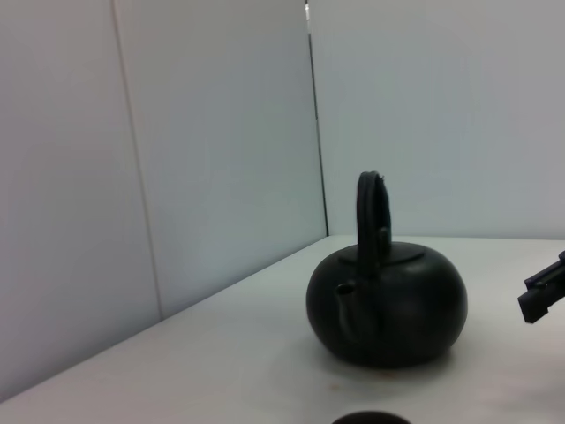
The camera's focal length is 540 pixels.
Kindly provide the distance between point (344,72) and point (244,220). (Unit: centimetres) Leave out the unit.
30.7

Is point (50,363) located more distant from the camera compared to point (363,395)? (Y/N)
Y

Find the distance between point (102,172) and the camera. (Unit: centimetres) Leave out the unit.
55.6

